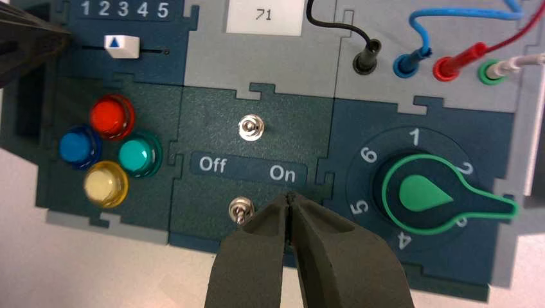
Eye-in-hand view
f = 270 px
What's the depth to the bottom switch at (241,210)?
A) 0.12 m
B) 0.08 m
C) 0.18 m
C

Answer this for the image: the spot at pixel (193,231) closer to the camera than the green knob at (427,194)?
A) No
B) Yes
A

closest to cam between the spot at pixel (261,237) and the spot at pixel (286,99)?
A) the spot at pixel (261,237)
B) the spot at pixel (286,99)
A

